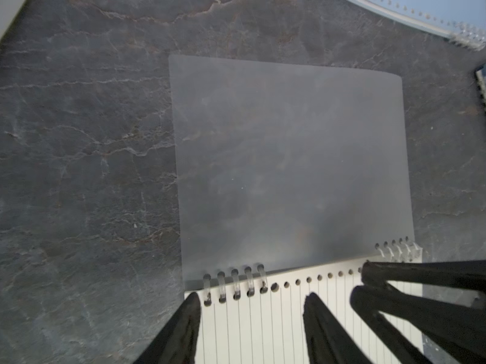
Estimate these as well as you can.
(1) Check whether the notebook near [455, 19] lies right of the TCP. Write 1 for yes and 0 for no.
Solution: 1
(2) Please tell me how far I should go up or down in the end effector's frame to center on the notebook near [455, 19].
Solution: Nudge it 14 cm up.
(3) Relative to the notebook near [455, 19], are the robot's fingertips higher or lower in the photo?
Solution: The robot's fingertips are lower in the photo.
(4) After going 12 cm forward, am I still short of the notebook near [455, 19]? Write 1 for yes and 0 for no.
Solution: 1
